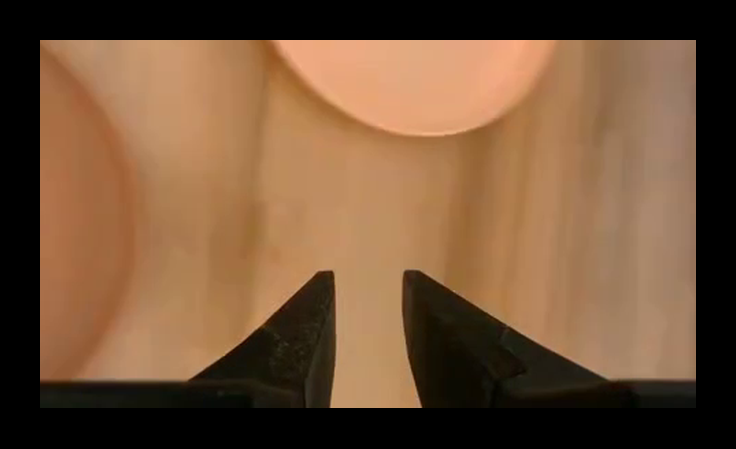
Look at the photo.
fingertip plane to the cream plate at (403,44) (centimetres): 16
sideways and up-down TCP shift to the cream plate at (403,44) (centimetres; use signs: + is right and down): 3, -6
